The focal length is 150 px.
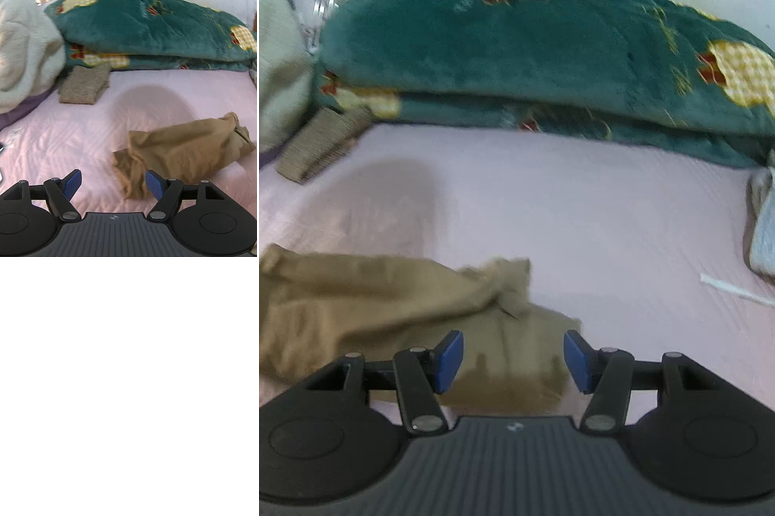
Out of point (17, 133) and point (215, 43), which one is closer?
point (17, 133)

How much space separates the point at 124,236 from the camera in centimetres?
4.6

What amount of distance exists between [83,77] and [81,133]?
0.265m

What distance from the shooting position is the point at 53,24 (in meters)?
0.475

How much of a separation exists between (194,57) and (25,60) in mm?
714

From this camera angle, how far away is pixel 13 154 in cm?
41.9

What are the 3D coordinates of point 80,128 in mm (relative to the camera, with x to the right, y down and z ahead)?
(-157, -1, 474)

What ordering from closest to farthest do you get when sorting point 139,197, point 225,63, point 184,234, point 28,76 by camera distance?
1. point 184,234
2. point 139,197
3. point 28,76
4. point 225,63

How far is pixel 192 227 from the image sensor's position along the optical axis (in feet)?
0.161

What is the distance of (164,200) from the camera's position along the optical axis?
74 mm

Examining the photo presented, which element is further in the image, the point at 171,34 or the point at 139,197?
the point at 171,34

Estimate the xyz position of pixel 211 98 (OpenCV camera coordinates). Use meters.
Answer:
(0.343, -0.127, 0.535)

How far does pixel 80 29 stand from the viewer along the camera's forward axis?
1.655 ft

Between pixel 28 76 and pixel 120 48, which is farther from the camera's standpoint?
pixel 120 48

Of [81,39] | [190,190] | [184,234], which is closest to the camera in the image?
[184,234]

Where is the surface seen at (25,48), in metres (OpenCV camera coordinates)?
(-0.357, -0.297, 0.383)

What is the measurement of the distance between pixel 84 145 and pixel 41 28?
1.606ft

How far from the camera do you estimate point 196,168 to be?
0.304 metres

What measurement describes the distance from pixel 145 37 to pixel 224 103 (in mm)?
422

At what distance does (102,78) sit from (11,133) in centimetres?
45.1

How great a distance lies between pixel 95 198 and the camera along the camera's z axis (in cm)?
32.3

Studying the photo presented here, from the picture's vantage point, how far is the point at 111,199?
0.319m

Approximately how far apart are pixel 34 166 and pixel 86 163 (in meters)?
0.178
